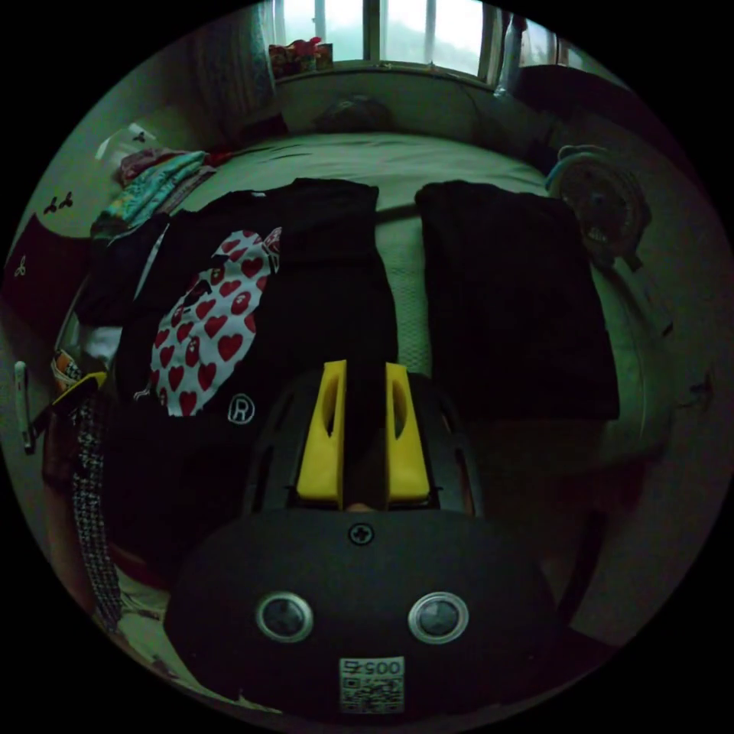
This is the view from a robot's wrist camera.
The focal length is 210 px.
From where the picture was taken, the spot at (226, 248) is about 33.1 cm away.
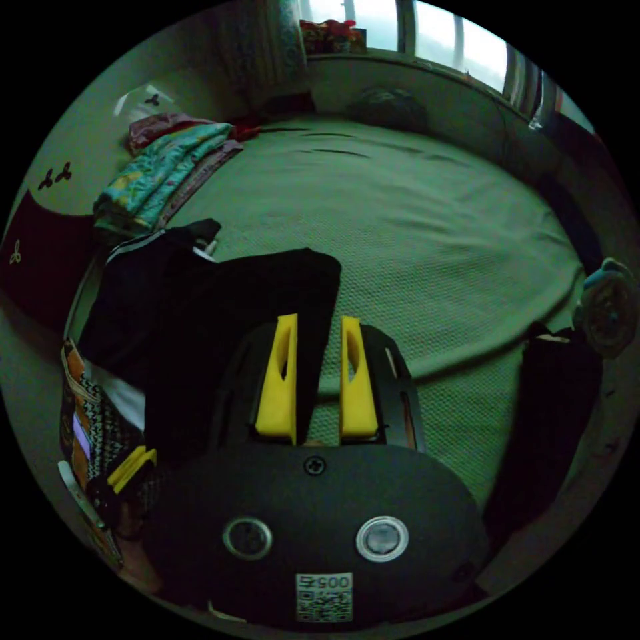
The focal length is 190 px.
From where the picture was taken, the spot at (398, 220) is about 33.6 cm away.
